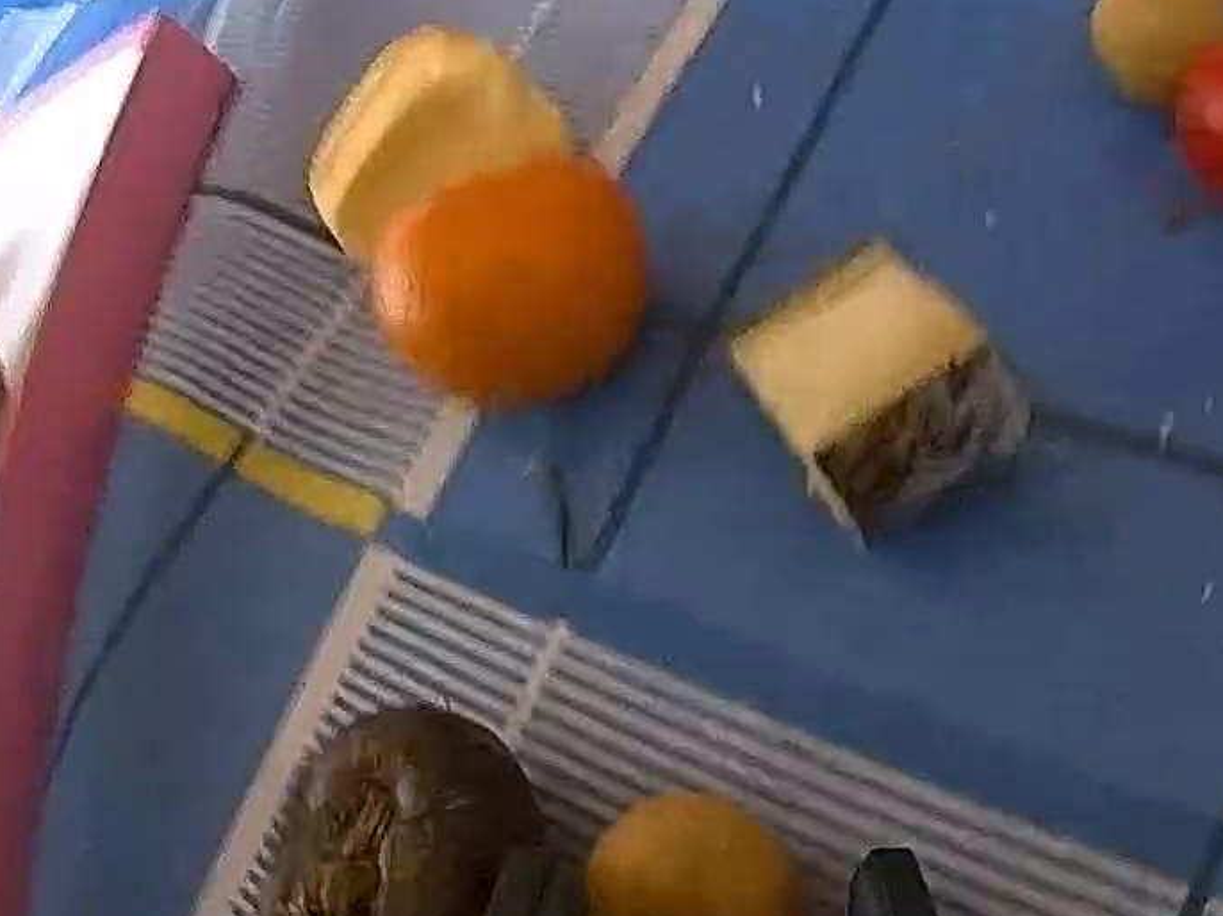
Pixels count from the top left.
- To reach the small yellow-brown ball @ (692, 907) in this image, which way should the cut chunk go vertically?
- Down.
- Going from the cut chunk @ (885, 387) to the little tan ball @ (1161, 25), what are the camera-frame left/right, up/down and forward/back distances?
- Right: 48 mm; up: 61 mm; forward: 18 mm.
- Which side of the image would the little tan ball @ (1161, 25) move toward on its way to the small yellow-brown ball @ (692, 907), the left or the right?
- Left.
- To get the dark hairy fruit @ (394, 859) over to the cut chunk, would it have to go right or left in the image?
- Right.
- is the cut chunk narrow enough for a gripper opening of 10 mm? True or false?
- False.
